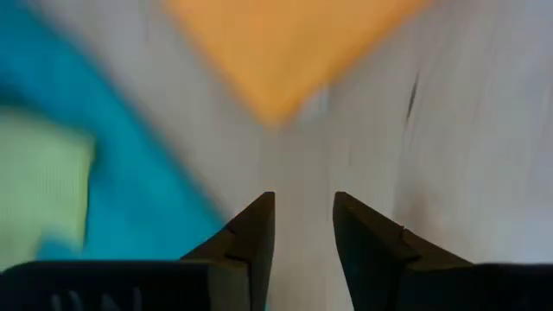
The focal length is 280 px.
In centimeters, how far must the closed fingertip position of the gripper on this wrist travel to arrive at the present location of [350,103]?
9.3

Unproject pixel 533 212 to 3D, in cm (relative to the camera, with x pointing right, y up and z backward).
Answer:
(18.8, -4.1, -20.5)

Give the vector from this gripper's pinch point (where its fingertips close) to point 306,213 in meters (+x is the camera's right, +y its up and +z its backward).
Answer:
(0.010, -0.022, -0.096)

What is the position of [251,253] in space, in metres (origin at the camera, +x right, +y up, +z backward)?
(-0.006, -0.021, -0.061)

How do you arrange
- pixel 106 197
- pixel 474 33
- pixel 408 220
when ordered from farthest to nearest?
1. pixel 408 220
2. pixel 106 197
3. pixel 474 33

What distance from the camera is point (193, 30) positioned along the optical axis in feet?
0.512

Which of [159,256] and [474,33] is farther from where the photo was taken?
[159,256]

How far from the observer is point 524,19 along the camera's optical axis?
0.524ft

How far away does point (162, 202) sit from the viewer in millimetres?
189

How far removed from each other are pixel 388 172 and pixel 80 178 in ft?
0.665

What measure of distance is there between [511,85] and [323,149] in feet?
0.403

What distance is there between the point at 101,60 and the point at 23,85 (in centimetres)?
4.7

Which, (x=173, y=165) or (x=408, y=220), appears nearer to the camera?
(x=173, y=165)

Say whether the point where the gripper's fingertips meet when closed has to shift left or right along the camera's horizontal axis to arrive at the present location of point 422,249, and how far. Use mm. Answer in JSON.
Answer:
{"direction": "right", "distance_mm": 22}

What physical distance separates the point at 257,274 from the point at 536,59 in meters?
0.209

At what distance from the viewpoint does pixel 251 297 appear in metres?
0.061

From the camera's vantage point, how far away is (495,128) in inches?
7.18

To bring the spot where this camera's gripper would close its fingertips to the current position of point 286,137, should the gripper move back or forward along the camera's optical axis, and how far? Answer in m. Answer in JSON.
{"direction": "forward", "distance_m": 0.076}

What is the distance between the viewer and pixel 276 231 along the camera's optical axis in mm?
212

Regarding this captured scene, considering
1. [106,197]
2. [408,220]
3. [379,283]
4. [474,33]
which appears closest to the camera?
[379,283]

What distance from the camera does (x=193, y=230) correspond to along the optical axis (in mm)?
195

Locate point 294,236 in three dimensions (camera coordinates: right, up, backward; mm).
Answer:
(12, -60, -213)

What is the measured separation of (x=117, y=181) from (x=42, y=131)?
5.1cm

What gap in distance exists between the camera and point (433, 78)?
0.562ft

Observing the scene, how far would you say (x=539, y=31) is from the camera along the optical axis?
0.162 m

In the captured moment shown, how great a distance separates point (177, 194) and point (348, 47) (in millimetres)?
142

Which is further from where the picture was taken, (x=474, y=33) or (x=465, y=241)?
(x=465, y=241)
